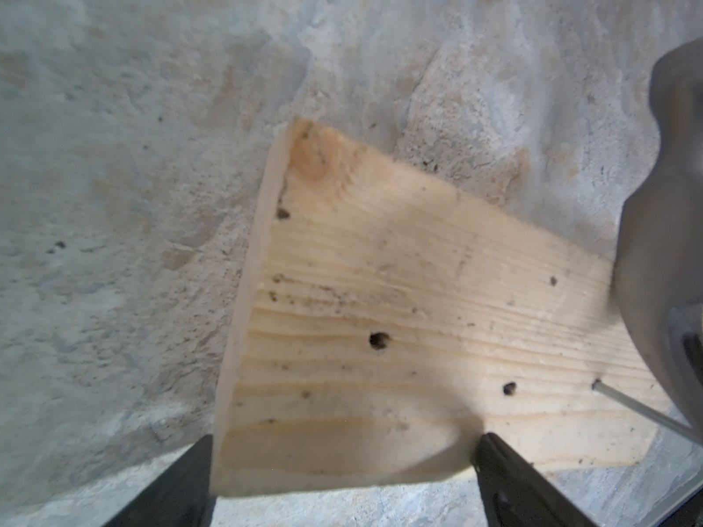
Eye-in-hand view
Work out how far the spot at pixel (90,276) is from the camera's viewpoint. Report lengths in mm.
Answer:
approx. 78 mm
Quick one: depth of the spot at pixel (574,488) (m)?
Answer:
approx. 0.205 m
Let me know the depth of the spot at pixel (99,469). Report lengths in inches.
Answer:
approx. 3.4 in
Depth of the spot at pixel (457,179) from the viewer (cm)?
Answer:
approx. 11.5 cm
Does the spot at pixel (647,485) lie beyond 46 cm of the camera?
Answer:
no
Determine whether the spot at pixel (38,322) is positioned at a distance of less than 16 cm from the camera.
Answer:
yes
